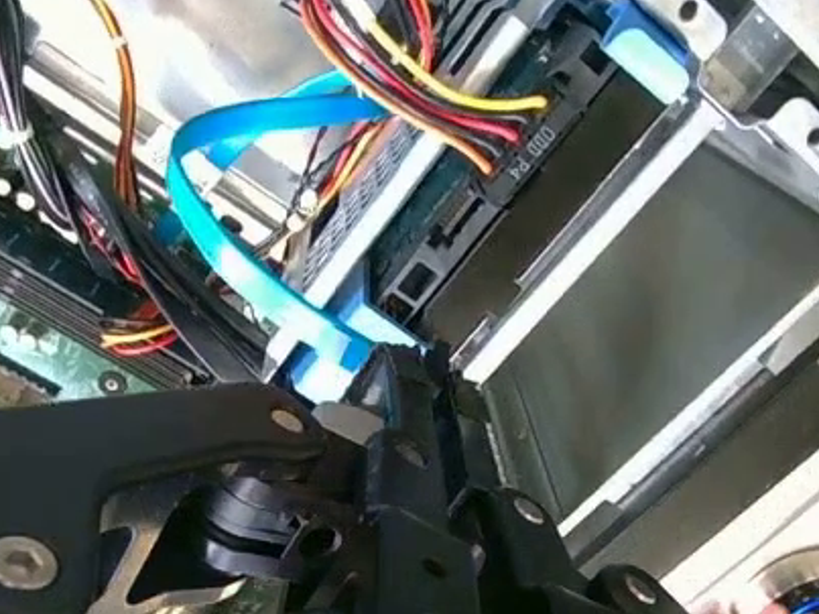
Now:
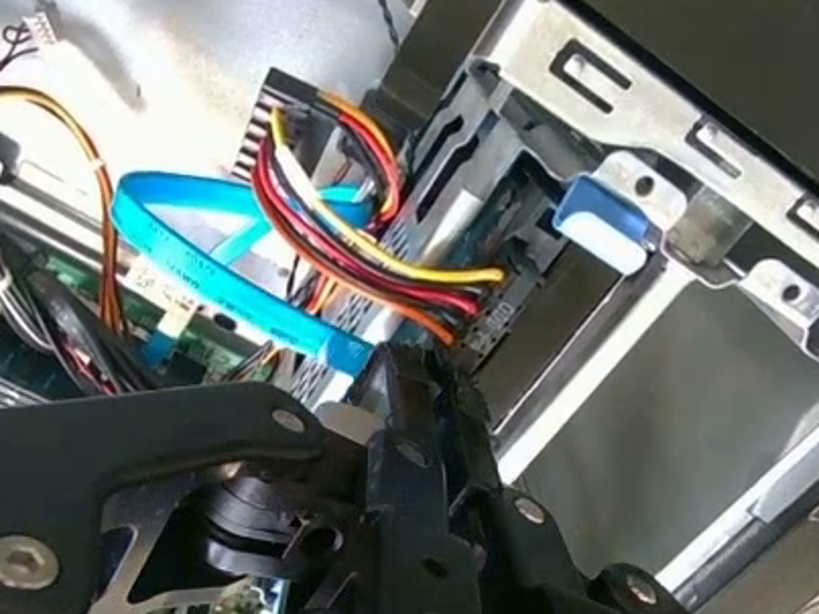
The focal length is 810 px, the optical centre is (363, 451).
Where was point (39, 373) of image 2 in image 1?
[44, 255]
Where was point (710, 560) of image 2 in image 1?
[717, 412]
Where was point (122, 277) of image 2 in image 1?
[139, 148]
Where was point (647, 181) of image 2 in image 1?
[691, 6]
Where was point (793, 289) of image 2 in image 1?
[818, 133]
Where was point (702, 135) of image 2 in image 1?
out of view
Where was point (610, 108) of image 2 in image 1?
out of view
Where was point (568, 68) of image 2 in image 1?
out of view
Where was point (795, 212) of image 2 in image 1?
out of view
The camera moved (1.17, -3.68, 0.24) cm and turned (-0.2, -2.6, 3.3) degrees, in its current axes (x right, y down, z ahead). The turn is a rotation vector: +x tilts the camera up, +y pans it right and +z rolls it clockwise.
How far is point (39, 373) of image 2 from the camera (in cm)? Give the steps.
Same point in image 1: (44, 255)
Lens distortion: small
With the camera's turn undone = (44, 255) rotated by (0.2, 2.6, -3.3) degrees = (75, 273)
Parallax in y = 273 - 373 = -100 px
Pixels from centre = 273 - 451 = -178 px
Depth = (focal length · move down - pixels from centre · move ahead) / parallax = (810 · (-3.68) - (-178) · 0.24) / (-100) = (-2980.8 - (-42.72)) / (-100) = -2938.08 / (-100) = 29.4 cm
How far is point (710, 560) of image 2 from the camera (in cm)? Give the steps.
Same point in image 1: (717, 412)
Lens distortion: small
With the camera's turn undone = (717, 412) rotated by (0.2, 2.6, -3.3) degrees = (759, 386)
Parallax in y = 386 - 560 = -174 px
Pixels from centre = 386 - 451 = -65 px
Depth = (focal length · move down - pixels from centre · move ahead) / parallax = (810 · (-3.68) - (-65) · 0.24) / (-174) = (-2980.8 - (-15.6)) / (-174) = -2965.2 / (-174) = 17.0 cm
